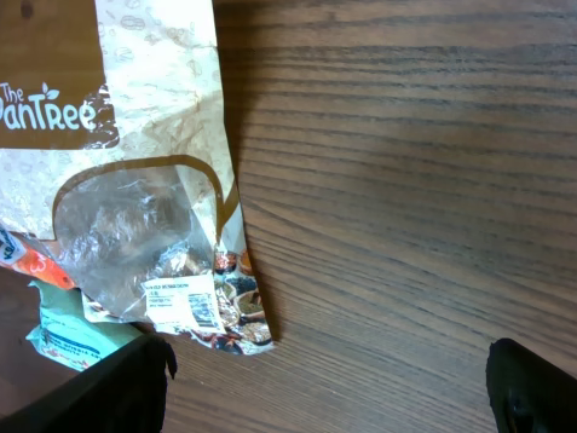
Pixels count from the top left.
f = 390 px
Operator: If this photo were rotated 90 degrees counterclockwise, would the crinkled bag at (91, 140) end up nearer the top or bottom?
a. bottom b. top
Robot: a
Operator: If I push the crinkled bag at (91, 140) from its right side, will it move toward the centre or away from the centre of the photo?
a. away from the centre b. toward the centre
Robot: a
